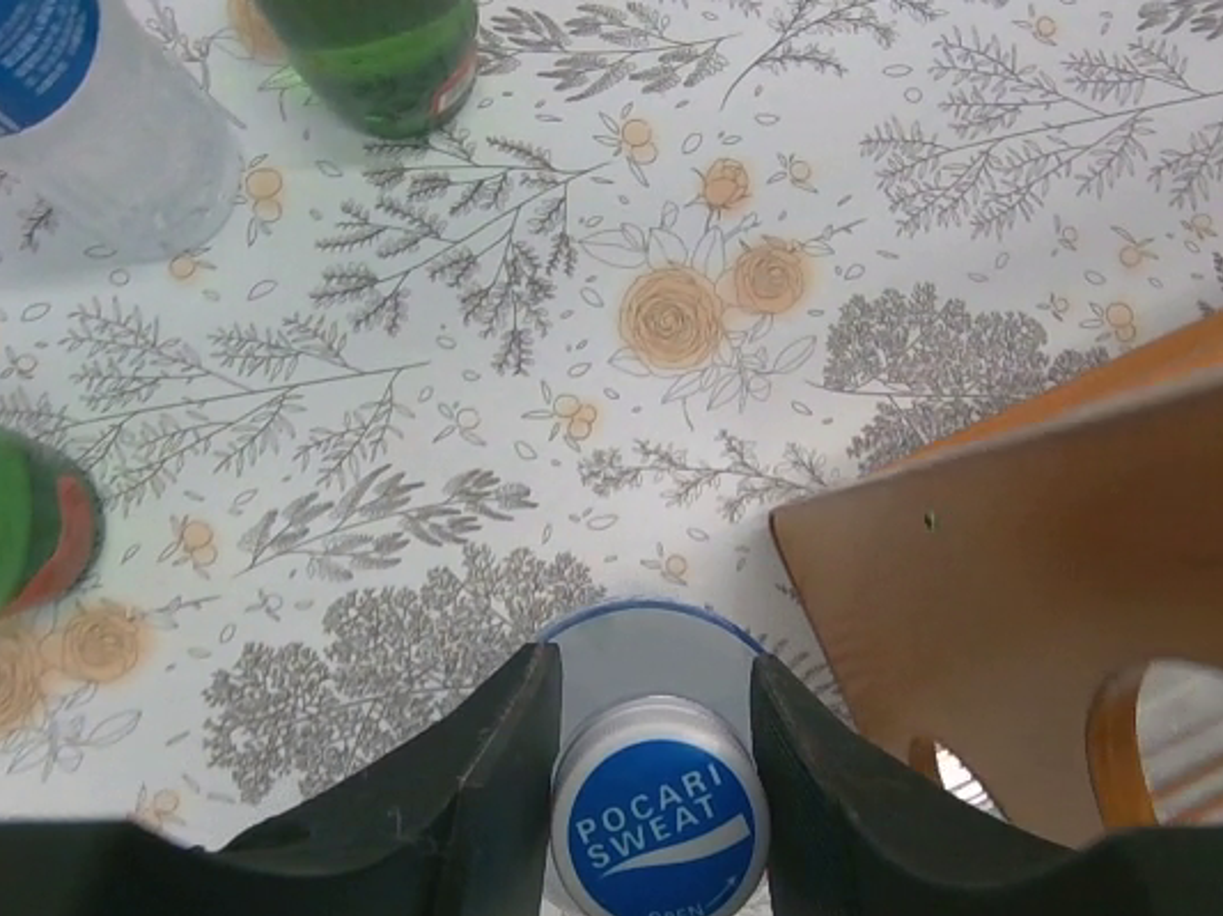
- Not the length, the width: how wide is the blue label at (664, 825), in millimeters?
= 25
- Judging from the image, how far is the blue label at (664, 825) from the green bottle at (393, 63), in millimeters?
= 258
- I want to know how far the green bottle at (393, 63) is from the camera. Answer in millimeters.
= 275
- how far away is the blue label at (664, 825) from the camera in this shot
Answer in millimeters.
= 119
